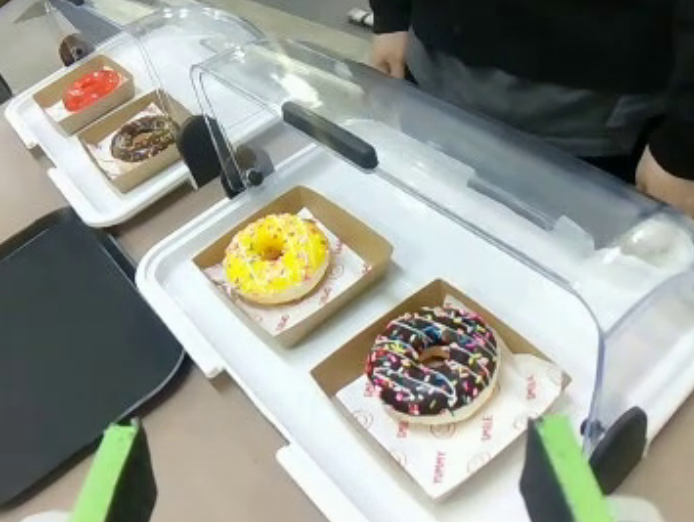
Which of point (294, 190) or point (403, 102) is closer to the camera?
point (403, 102)

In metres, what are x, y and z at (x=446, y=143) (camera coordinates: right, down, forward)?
(0.063, -0.073, 0.435)

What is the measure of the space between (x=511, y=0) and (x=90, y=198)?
51.2 cm

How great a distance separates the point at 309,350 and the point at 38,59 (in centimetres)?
328.0

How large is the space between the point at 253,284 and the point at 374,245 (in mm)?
108

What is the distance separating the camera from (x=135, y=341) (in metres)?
0.621

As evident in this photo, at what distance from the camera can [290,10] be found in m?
3.031

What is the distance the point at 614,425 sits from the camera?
397mm

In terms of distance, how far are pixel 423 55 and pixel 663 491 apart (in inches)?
21.74

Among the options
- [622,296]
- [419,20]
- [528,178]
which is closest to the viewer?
[622,296]

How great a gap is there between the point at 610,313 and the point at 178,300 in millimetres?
413

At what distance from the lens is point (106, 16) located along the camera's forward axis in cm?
68.9

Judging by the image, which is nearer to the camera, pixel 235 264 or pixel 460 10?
pixel 235 264

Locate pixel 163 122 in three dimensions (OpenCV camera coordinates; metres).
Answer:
(-0.223, -0.168, 0.824)

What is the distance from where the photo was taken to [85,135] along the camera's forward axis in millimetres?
864

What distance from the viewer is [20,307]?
27.34 inches

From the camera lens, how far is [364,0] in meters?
2.941

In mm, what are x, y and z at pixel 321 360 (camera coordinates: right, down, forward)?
(-19, 75, 523)

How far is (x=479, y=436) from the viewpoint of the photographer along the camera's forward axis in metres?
0.472

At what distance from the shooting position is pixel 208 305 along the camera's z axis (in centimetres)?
62.5

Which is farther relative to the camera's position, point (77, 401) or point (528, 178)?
point (77, 401)

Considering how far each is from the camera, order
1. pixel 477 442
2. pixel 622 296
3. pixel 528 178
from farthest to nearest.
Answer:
pixel 477 442 → pixel 528 178 → pixel 622 296

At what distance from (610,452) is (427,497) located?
128 millimetres
